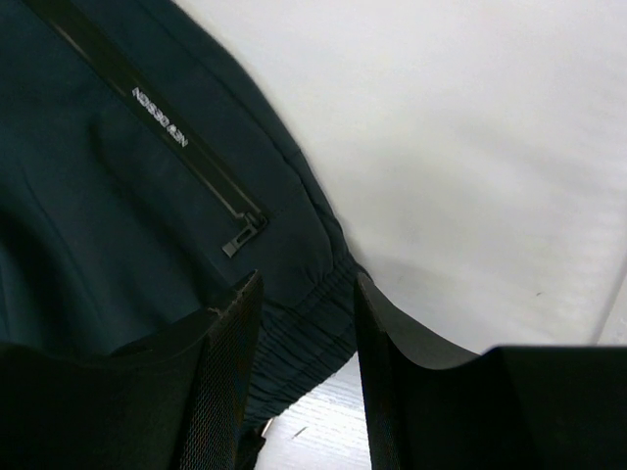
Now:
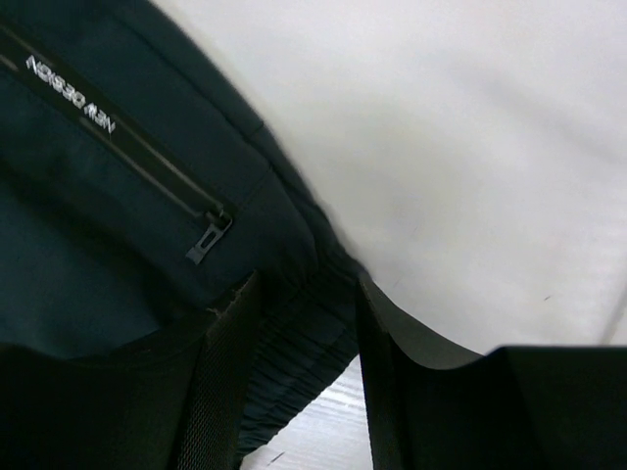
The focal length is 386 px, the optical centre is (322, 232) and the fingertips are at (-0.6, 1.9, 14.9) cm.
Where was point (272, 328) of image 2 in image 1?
[289, 319]
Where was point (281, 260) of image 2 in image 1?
[304, 261]
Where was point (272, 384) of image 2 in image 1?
[286, 366]
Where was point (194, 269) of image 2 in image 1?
[228, 260]
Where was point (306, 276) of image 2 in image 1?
[322, 275]
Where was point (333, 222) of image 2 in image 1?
[347, 232]
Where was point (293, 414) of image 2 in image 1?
[302, 393]
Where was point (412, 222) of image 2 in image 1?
[414, 231]
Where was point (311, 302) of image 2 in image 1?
[325, 298]
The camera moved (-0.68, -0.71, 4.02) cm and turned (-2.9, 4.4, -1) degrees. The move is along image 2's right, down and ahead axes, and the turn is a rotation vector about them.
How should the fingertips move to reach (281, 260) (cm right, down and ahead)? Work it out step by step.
Match in image 1: (304, 261)
Lens distortion: small
Corrected for the turn = (304, 261) rotated by (2.9, -4.4, 1) degrees = (274, 241)
Shift in y = 241 - 260 = -19 px
Pixels from centre = 241 - 232 = 9 px
Depth = (focal length * move down - pixels from centre * move ahead) / shift = (386 * (-0.71) - 9 * 4.02) / (-19) = (-274.06 - 36.18) / (-19) = -310.24 / (-19) = 16.3 cm
Right of the camera = (x - centre x) * depth / focal length = (281 - 322) * 16.3 / 386 = -1.7 cm
Down from the camera = (y - centre y) * depth / focal length = (260 - 232) * 16.3 / 386 = 1.2 cm
Offset = (right, down, depth) - fingertips = (-1.7, 1.2, 16.3) - (-0.6, 1.9, 14.9) = (-1.1, -0.7, 1.4) cm
Between the fingers? maybe
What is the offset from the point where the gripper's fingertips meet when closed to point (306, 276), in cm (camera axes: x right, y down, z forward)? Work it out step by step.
Match in image 1: (322, 275)
Lens distortion: small
Corrected for the turn = (322, 275) rotated by (2.9, -4.4, 1) degrees = (292, 255)
Shift in y = 255 - 276 = -21 px
Pixels from centre = 255 - 232 = 23 px
Depth = (focal length * move down - pixels from centre * move ahead) / shift = (386 * (-0.71) - 23 * 4.02) / (-21) = (-274.06 - 92.46) / (-21) = -366.52 / (-21) = 17.5 cm
Right of the camera = (x - centre x) * depth / focal length = (306 - 322) * 17.5 / 386 = -0.7 cm
Down from the camera = (y - centre y) * depth / focal length = (276 - 232) * 17.5 / 386 = 2.0 cm
Offset = (right, down, depth) - fingertips = (-0.7, 2.0, 17.5) - (-0.6, 1.9, 14.9) = (-0.1, 0.1, 2.6) cm
Between the fingers? no
